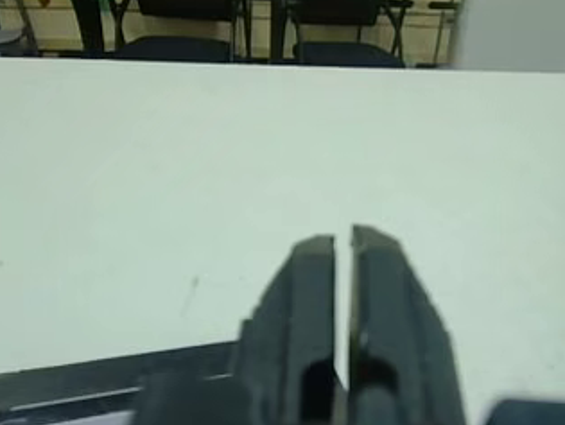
The camera sees the surface at column 13, row 359 at a depth of 8 inches.
The depth at the surface at column 104, row 314 is 9 inches.
Looking at the surface at column 485, row 345 and the surface at column 406, row 13, the one further back is the surface at column 406, row 13.
The distance between the lens and the surface at column 88, row 329 is 8 inches.
Taking depth into account, the surface at column 104, row 314 and the surface at column 406, row 13 are 104 inches apart.
